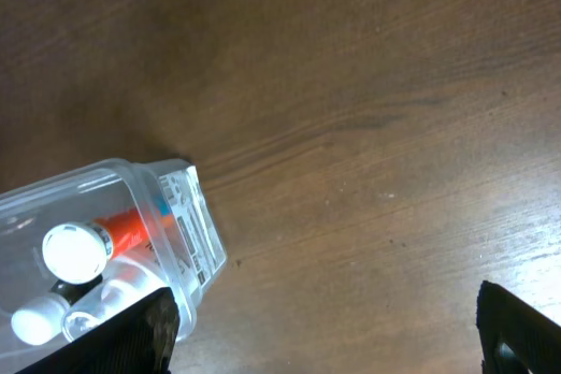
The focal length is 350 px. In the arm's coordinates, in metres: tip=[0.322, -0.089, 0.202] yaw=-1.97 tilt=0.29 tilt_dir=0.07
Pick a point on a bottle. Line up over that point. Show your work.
Bottle: pixel (36, 318)
Spot straight below the gripper: (347, 178)
Offset right in the image ≈ -0.202 m
Offset up in the image ≈ -0.084 m
Image right, in the arm's axes = (cos(yaw), sin(yaw)) = (cos(-1.97), sin(-1.97)) = (-0.389, -0.921)
Image up, in the arm's axes = (-sin(yaw), cos(yaw)) = (0.921, -0.389)
Move = offset right · image right + offset up · image up = -0.202 · (-0.389, -0.921) + (-0.084) · (0.921, -0.389) = (0.001, 0.219) m
New position = tip + move = (0.322, -0.089) + (0.001, 0.219) = (0.323, 0.130) m
Distance to move = √(0.001² + 0.219²) = 0.219 m
Lined up before moving (within 0.02 m)? 0.219 ≥ 0.02, so no
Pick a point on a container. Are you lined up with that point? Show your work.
Container: pixel (2, 244)
Spot straight below the gripper: (347, 178)
Offset right in the image ≈ -0.363 m
Offset up in the image ≈ -0.084 m
Image right, in the arm's axes = (cos(yaw), sin(yaw)) = (cos(-1.97), sin(-1.97)) = (-0.389, -0.921)
Image up, in the arm's axes = (-sin(yaw), cos(yaw)) = (0.921, -0.389)
Move = offset right · image right + offset up · image up = -0.363 · (-0.389, -0.921) + (-0.084) · (0.921, -0.389) = (0.064, 0.367) m
New position = tip + move = (0.322, -0.089) + (0.064, 0.367) = (0.386, 0.278) m
Distance to move = √(0.064² + 0.367²) = 0.373 m
Lined up (within 0.02 m)? 0.373 ≥ 0.02, so no
